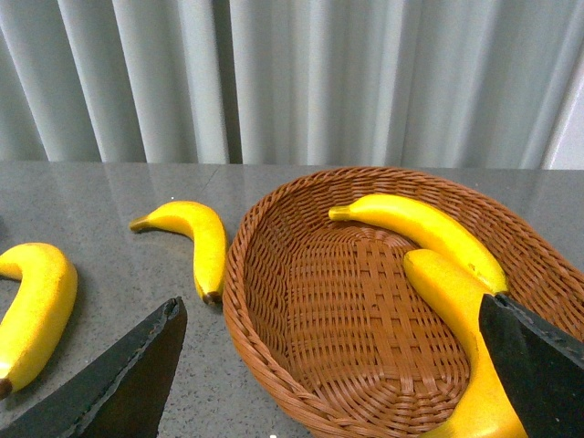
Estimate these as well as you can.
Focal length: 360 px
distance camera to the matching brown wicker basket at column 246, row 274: 27.8 centimetres
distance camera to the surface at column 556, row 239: 42.1 centimetres
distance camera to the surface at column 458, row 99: 58.9 centimetres
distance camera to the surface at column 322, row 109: 60.0 centimetres
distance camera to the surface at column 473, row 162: 63.8 centimetres
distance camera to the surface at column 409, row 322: 29.4 centimetres
